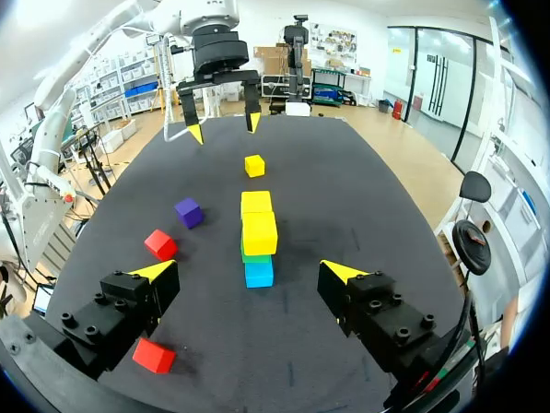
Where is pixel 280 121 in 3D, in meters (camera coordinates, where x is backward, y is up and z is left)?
(-0.599, 0.279, -0.022)

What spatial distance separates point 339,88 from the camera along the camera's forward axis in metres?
3.368

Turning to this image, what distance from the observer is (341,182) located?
1.230ft

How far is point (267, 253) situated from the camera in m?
0.178

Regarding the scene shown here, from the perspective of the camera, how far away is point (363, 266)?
0.789ft

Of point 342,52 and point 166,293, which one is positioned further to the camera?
point 342,52

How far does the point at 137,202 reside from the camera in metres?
0.310

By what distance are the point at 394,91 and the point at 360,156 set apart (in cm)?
455.3

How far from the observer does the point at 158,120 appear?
2.772 m

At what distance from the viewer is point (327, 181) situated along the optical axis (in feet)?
1.232

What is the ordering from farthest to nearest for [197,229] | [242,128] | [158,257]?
[242,128], [197,229], [158,257]

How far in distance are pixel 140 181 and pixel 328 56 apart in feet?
14.320

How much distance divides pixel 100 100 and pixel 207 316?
17.855ft

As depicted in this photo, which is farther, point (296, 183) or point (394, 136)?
point (394, 136)

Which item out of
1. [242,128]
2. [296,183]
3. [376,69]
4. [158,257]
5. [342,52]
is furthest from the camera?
[376,69]

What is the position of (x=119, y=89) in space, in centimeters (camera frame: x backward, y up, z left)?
(-273.0, 262.2, 345.9)

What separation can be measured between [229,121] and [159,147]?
0.823 ft

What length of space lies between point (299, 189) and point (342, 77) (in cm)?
429.5

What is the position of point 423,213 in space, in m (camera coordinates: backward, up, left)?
(-1.345, -0.081, -1.308)

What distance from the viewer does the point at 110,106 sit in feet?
9.221

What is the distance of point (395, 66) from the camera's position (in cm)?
290.0

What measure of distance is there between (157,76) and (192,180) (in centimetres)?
423.3

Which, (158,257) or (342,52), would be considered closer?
(158,257)
